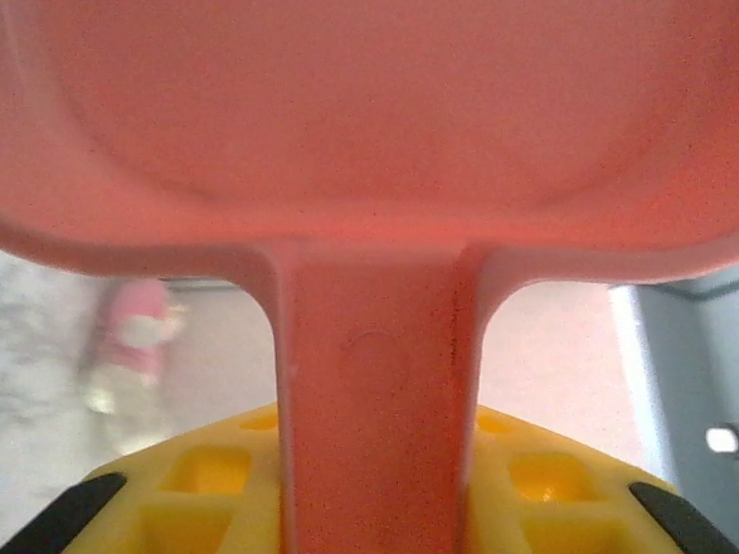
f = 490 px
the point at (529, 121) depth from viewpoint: 8.3 centimeters
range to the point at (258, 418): 8.6 centimeters
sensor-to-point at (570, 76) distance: 8.1 centimeters
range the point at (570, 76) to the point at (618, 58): 0.8 centimeters
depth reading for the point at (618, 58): 8.0 centimeters
